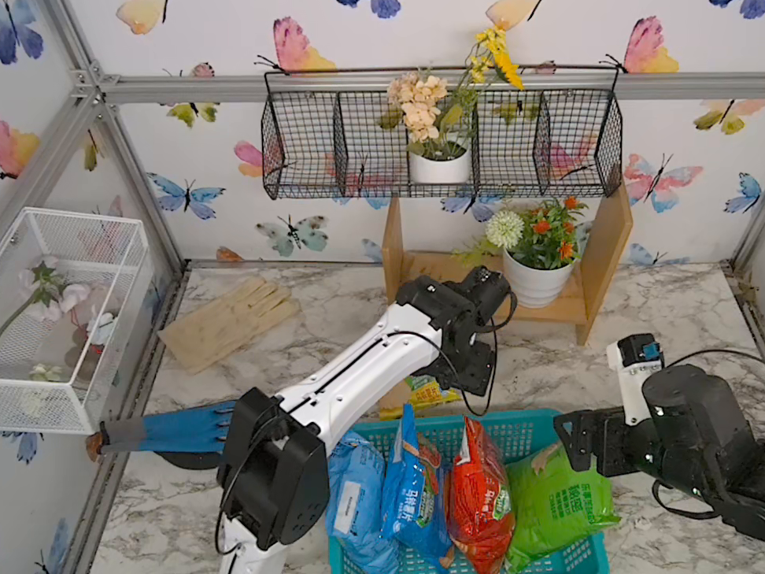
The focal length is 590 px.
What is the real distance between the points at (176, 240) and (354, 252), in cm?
36.7
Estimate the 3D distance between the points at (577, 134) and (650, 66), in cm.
15.0
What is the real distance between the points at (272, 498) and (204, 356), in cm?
63.3
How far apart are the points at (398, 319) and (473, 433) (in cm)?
23.8
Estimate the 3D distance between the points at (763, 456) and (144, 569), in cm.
81.7
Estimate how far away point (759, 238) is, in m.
1.193
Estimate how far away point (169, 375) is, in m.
1.070
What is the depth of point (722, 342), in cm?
111.4
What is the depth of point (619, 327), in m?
1.139
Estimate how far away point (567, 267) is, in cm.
97.3
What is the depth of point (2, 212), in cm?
74.7
